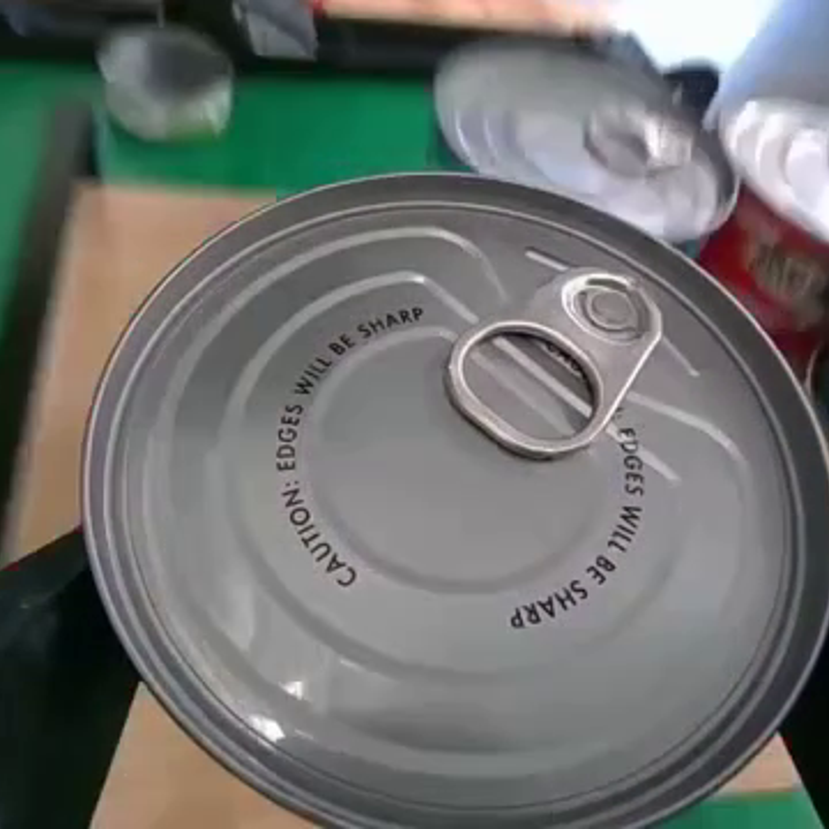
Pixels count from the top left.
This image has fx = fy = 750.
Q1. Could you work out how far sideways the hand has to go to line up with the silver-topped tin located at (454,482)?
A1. left 0.3cm

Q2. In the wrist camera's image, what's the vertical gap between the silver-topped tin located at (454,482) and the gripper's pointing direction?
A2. up 2.0cm

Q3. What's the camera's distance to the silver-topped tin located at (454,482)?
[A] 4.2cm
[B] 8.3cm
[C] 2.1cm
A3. B

